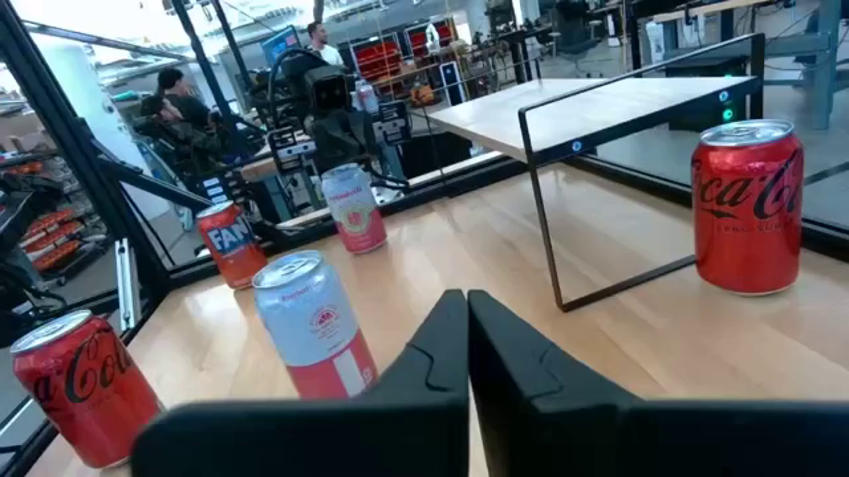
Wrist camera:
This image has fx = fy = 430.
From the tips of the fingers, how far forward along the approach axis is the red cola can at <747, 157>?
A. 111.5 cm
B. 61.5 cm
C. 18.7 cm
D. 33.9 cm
C
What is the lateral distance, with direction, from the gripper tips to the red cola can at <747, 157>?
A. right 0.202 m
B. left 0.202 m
A
